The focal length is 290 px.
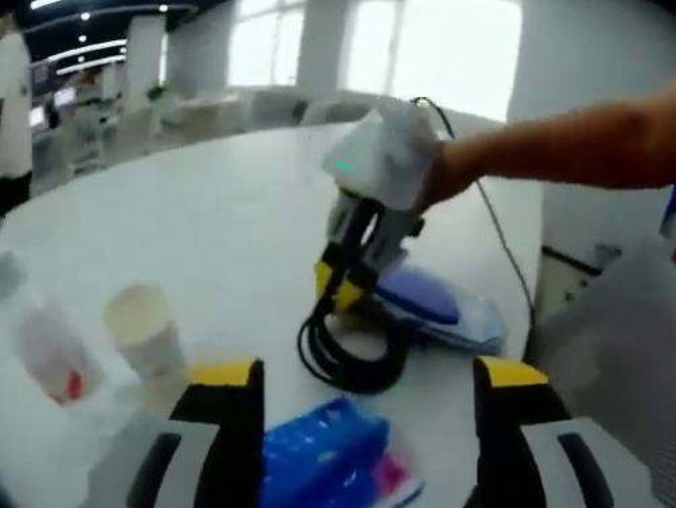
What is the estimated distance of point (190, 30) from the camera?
12.701 ft

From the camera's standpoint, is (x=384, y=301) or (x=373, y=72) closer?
(x=384, y=301)

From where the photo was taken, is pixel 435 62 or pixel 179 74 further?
pixel 179 74

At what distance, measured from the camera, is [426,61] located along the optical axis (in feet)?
6.603

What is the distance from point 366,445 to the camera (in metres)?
0.164

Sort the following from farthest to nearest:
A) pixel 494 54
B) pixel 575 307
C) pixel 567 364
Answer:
1. pixel 494 54
2. pixel 575 307
3. pixel 567 364

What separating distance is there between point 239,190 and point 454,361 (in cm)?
53.9

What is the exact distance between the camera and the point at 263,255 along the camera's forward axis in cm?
40.1

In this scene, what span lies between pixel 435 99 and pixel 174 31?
613.7 centimetres

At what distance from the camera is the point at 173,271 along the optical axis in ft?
1.150

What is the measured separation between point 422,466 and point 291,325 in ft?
0.631

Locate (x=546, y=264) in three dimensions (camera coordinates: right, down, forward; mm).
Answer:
(1645, 105, 1838)

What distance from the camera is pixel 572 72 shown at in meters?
1.254

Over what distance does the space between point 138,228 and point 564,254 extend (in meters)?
2.632

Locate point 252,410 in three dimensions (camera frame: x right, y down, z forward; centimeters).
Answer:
(-2.9, 5.0, 7.9)

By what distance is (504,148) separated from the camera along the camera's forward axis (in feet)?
0.681

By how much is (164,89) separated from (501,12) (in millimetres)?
3535

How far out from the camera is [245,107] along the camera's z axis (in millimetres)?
2379

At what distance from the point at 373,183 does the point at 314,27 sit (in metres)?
3.423

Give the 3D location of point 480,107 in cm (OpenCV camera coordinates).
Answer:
(114.3, -120.5, 190.8)

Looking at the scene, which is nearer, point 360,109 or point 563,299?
point 563,299

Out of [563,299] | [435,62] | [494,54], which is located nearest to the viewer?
[563,299]

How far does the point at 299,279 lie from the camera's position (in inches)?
14.31
